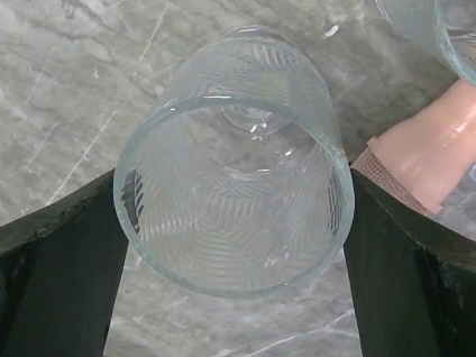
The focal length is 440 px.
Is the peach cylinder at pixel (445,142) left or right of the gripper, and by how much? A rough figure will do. About 10 cm to the right, I think.
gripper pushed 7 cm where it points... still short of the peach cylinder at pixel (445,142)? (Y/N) N
